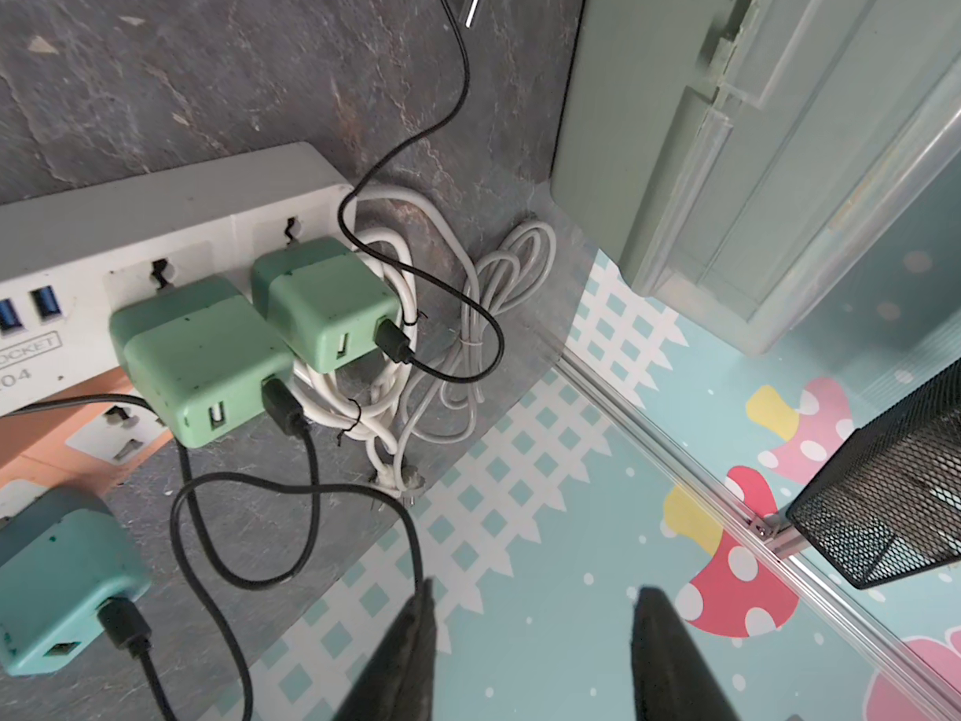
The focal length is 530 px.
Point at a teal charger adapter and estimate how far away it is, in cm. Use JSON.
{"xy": [37, 581], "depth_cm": 18.3}
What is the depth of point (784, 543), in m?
0.791
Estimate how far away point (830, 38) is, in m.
0.247
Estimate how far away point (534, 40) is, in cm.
31.6
